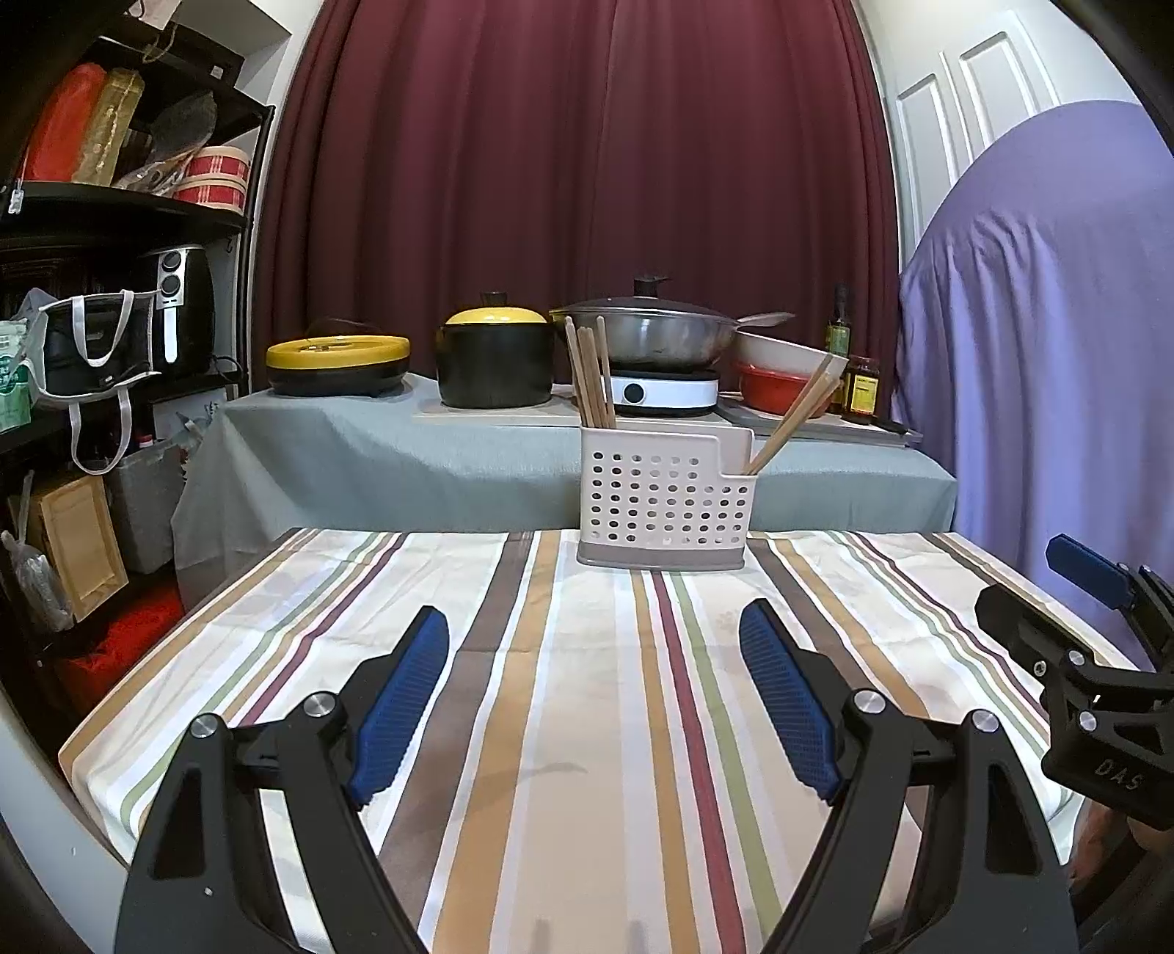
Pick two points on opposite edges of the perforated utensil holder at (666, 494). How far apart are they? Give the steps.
Actual size ≈ 18.1 cm
Opposite edges: (580, 493), (753, 497)
Size in the image = √((753 - 580)² + (497 - 493)²) = 173 px
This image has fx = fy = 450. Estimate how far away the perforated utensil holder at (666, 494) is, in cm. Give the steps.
Distance from the camera = focal length · actual size / size in the image = 450 · 18.1 / 173 = 47.1 cm
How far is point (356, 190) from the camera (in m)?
0.884
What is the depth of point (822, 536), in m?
0.557
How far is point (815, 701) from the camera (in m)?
0.075
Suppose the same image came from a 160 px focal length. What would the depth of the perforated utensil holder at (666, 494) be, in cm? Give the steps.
Distance from the camera = focal length · actual size / size in the image = 160 · 18.1 / 173 = 16.7 cm
